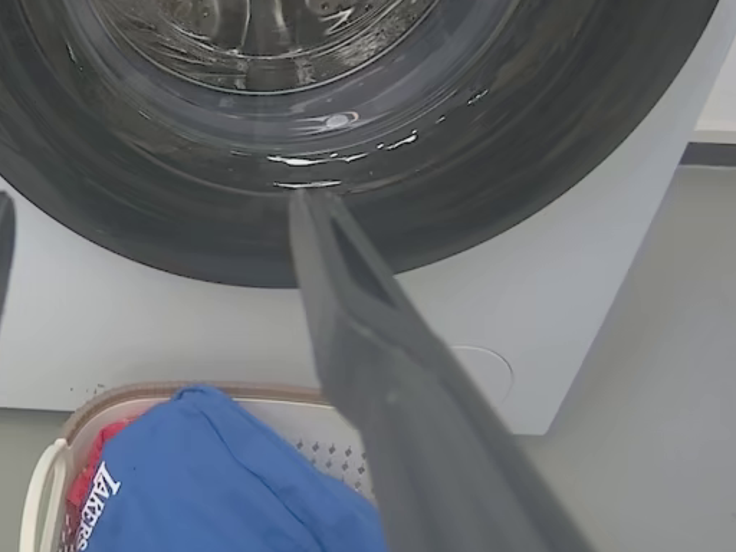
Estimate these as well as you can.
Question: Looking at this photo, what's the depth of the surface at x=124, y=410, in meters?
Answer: 0.530 meters

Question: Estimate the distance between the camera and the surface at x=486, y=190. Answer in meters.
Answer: 0.508 meters

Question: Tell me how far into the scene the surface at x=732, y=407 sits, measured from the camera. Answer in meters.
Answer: 0.897 meters

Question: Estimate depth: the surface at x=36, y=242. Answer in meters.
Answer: 0.514 meters

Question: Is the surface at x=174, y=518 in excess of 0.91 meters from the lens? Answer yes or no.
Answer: no

